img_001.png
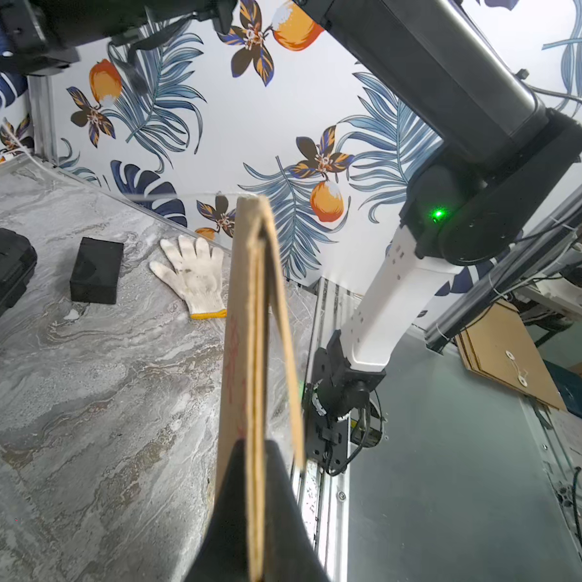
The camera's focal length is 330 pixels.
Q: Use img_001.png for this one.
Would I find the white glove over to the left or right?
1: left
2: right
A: 1
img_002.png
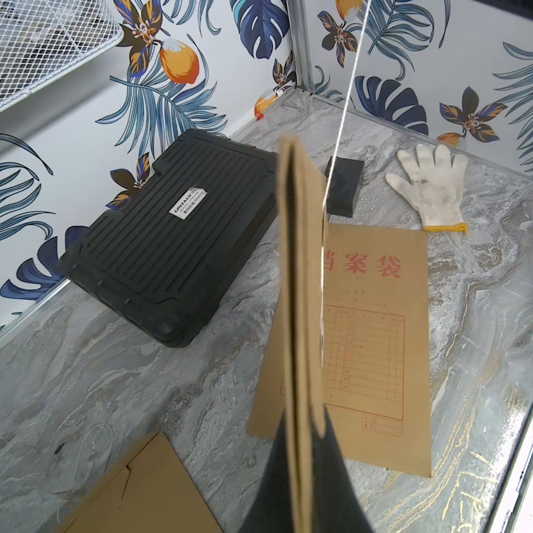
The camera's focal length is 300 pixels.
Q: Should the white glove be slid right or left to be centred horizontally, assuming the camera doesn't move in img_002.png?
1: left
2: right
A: 1
